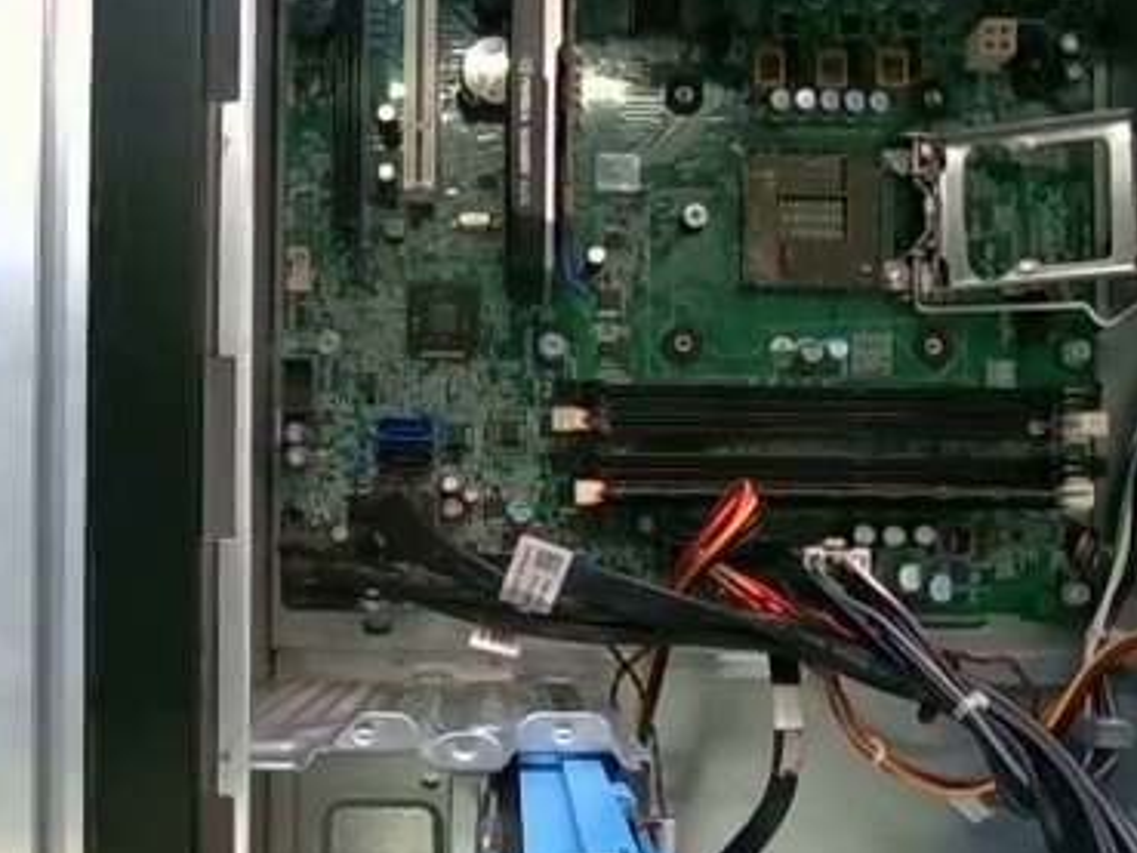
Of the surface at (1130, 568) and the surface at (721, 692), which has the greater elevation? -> The surface at (1130, 568)
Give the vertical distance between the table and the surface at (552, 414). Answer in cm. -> 1.8 centimeters
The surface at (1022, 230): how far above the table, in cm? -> 1.8 centimeters
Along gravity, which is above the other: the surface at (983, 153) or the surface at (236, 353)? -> The surface at (236, 353)
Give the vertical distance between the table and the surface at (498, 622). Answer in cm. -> 7.6 centimeters
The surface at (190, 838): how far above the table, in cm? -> 17.2 centimeters
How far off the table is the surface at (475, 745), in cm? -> 15.5 centimeters
